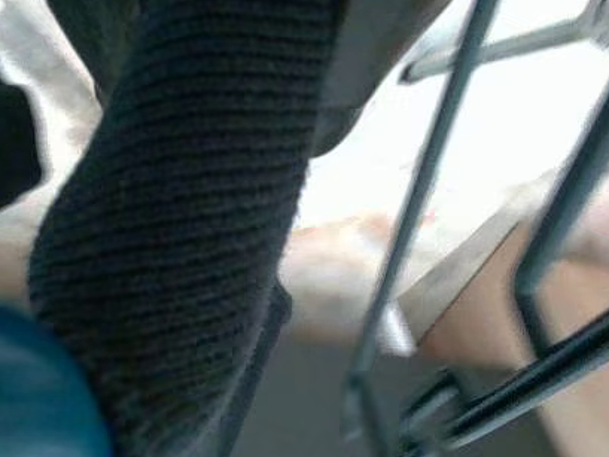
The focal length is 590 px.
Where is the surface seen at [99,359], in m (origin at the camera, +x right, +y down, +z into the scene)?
(-0.025, 0.016, 0.071)

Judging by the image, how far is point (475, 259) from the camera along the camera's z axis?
1143mm

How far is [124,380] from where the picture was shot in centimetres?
7.1

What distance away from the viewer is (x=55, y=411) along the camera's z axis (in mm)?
65

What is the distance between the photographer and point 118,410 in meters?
0.071

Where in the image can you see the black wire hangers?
(468,414)

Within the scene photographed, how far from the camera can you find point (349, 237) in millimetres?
1050

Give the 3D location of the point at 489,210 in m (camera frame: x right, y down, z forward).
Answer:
(0.319, -0.032, 1.067)

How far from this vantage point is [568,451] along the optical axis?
97.4 cm

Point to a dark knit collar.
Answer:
[198, 145]

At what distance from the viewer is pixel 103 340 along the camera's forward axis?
7.1cm

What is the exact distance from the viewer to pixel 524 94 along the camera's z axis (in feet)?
3.023
